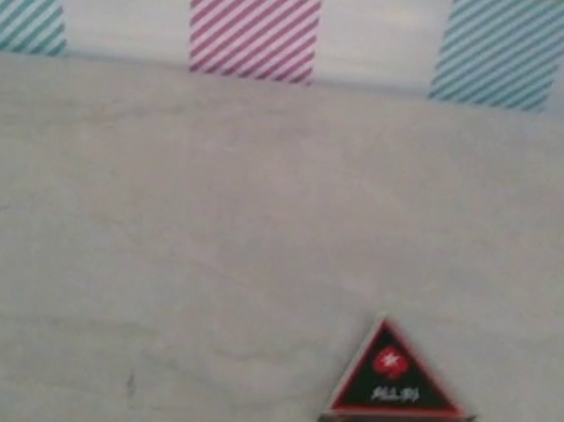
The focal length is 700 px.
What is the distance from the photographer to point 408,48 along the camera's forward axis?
1.604 feet

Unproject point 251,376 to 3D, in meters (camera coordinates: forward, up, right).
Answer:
(0.313, -0.074, -0.013)

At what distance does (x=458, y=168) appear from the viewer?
44.2 centimetres

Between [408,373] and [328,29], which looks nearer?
[408,373]

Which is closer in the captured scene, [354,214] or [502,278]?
[502,278]

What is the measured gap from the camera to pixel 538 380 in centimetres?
32.5

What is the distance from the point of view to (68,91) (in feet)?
1.514

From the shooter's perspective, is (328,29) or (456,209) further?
(328,29)

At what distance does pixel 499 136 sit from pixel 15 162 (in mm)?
309

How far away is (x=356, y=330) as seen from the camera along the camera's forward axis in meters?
0.338

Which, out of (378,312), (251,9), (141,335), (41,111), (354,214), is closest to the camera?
(141,335)

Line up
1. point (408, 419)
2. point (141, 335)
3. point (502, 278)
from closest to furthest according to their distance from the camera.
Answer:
point (408, 419) → point (141, 335) → point (502, 278)

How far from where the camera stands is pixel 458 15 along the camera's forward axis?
1.547ft

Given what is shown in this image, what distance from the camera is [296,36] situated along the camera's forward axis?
0.487 metres

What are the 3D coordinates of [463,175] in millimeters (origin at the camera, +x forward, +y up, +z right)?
(438, 22, 115)

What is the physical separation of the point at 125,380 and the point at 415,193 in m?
0.205

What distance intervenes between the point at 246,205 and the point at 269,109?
9.8 centimetres

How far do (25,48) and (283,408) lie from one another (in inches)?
13.31

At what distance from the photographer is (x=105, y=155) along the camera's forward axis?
41.8 cm

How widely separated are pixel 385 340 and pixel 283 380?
0.051m

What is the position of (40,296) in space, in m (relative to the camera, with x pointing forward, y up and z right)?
(0.336, -0.041, -0.115)

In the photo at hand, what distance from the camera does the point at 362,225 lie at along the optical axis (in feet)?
1.294

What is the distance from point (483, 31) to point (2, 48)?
338 mm
